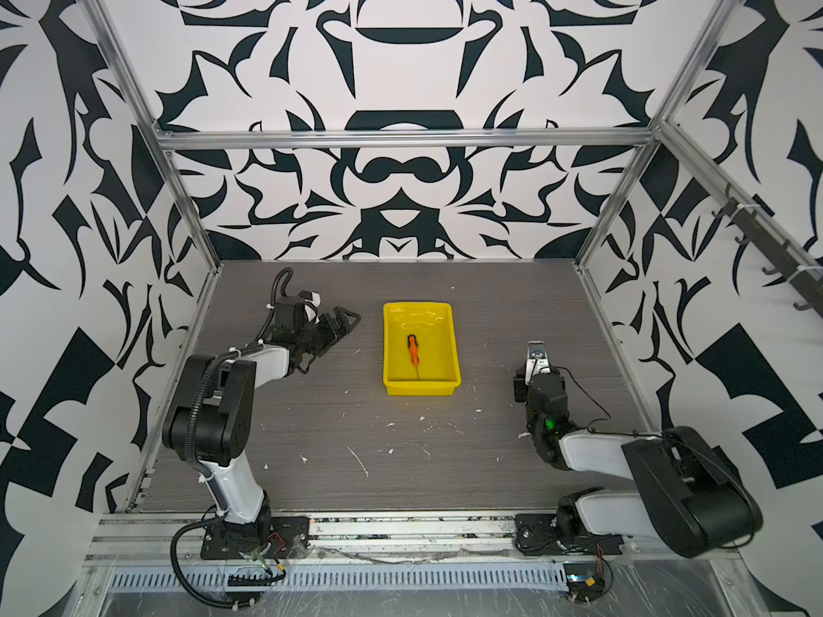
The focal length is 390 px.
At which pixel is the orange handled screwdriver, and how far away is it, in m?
(412, 339), 1.024 m
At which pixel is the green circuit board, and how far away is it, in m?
(583, 579), 0.720 m
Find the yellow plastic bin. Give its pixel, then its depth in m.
(432, 324), 1.081 m
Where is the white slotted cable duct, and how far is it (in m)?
(141, 578), 0.716 m
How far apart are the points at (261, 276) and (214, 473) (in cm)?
82.0
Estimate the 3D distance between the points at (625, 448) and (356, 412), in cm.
57.1
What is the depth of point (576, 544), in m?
0.685
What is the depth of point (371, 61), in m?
0.833
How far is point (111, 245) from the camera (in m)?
0.820
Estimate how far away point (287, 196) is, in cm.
110.1
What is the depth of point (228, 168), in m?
1.028
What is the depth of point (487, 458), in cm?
85.7
